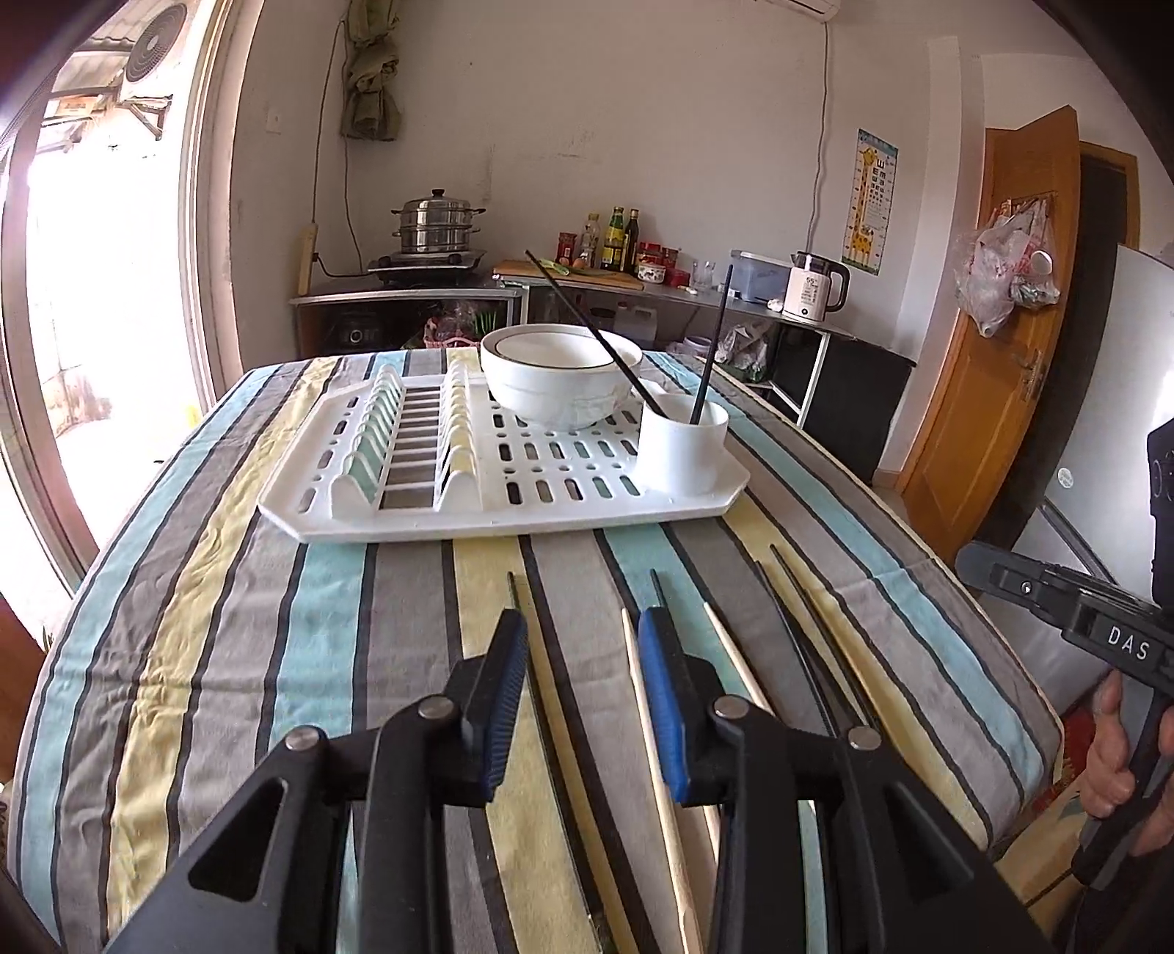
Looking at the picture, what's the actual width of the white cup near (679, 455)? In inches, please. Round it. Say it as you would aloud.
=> three inches
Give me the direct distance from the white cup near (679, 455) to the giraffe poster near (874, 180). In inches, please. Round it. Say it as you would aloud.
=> eighty-one inches
